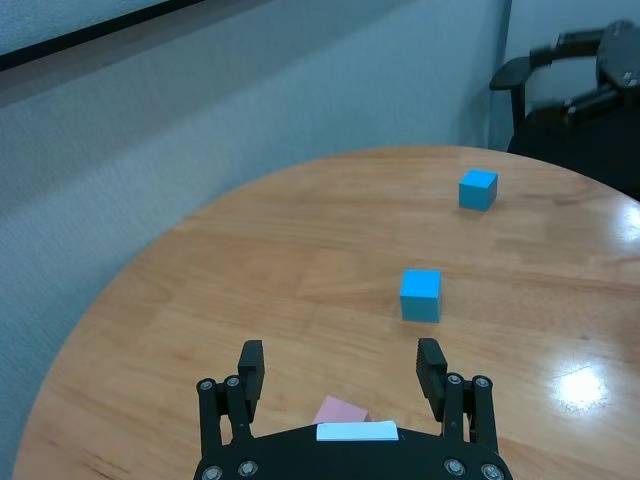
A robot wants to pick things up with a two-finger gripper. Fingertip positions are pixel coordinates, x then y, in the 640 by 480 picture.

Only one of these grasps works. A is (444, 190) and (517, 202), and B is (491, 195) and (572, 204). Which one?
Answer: A

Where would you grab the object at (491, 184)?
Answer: [[454, 193], [503, 201]]

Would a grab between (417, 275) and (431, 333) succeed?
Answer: Yes

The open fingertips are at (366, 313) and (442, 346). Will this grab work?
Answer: No

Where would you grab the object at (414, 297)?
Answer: [[391, 300], [454, 303]]

